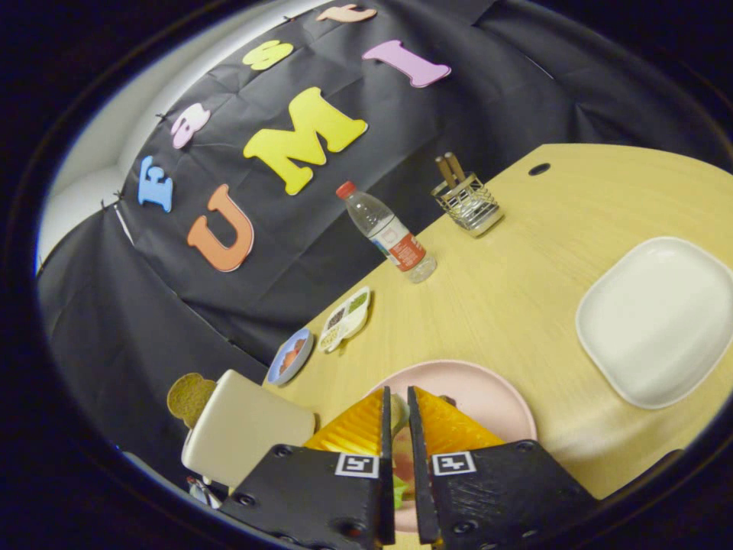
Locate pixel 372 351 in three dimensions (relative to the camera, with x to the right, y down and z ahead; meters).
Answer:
(0.006, 0.142, 0.382)

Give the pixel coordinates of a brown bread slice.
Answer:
(188, 397)

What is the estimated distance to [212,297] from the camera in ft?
2.927

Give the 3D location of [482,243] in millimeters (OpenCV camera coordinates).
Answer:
(193, -63, 379)

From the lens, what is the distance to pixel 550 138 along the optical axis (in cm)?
53.7

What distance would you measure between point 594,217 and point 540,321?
0.623 feet

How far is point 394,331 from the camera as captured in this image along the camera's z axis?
378 millimetres

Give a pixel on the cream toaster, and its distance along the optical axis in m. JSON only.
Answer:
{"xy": [244, 431], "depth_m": 0.213}

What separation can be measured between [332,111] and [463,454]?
91.1 cm

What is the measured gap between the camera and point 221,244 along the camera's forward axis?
0.844 m

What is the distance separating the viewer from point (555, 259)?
0.740 feet

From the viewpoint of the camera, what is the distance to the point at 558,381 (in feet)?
0.430

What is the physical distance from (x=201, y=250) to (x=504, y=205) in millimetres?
1062

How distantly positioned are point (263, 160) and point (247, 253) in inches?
15.38

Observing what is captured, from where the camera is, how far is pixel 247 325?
3.109 ft

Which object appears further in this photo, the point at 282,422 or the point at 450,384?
the point at 282,422

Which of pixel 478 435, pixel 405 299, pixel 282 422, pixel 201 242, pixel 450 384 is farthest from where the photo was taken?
pixel 201 242

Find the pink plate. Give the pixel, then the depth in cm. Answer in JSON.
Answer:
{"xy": [489, 393], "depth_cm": 16.0}

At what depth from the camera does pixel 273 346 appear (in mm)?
982

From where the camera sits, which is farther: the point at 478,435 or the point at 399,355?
the point at 399,355
